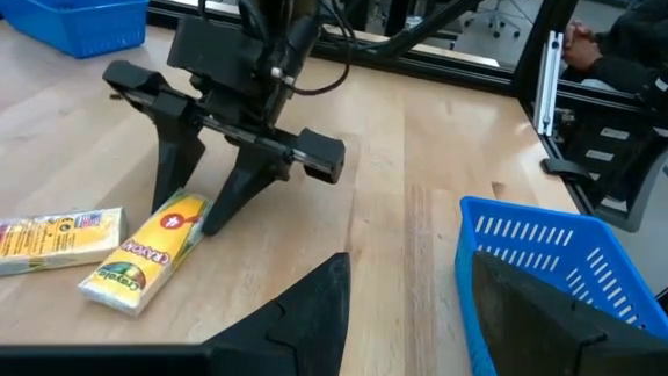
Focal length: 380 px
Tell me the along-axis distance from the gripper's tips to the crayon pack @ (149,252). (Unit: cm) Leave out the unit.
10.7
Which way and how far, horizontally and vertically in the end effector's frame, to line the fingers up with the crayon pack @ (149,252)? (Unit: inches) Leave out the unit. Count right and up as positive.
[-5.8, -2.1]
